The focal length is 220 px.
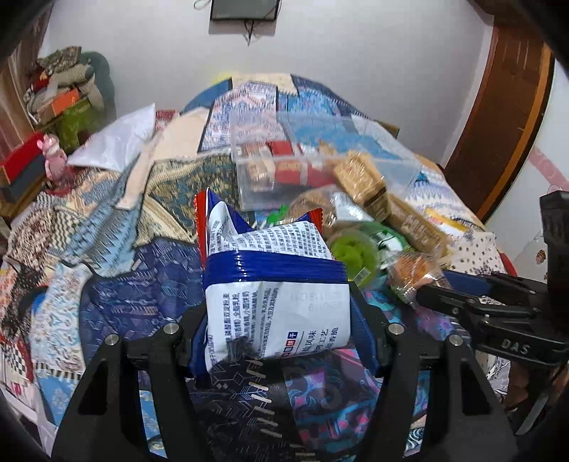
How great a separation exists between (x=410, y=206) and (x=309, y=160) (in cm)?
13.2

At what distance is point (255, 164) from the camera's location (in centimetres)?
21.2

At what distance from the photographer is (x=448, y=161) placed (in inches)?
67.56

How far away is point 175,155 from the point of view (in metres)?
0.34

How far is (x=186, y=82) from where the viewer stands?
110.4 centimetres

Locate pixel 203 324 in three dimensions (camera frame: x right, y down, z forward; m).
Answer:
(-0.032, 0.038, 0.077)

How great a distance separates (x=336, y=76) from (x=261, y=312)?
63.49 inches

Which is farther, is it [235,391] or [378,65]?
[378,65]

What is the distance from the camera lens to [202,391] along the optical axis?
0.12 metres

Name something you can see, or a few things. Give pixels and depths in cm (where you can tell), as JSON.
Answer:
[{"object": "pink toy", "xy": [53, 156]}, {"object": "blue-and-white biscuit packet", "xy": [270, 284], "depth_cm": 7.5}, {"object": "white pillow", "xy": [117, 139], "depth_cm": 62.1}]

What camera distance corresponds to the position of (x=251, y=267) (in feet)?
0.24

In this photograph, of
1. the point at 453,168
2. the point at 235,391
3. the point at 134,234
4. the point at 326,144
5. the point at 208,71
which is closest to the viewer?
the point at 235,391

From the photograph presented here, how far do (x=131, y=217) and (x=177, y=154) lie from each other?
0.464ft

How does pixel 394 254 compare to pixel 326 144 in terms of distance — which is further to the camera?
pixel 326 144

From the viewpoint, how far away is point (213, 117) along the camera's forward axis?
1.497 feet

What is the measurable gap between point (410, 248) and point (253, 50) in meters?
1.45

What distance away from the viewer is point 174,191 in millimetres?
277

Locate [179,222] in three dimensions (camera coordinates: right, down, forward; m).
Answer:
(-0.124, -0.008, 0.236)
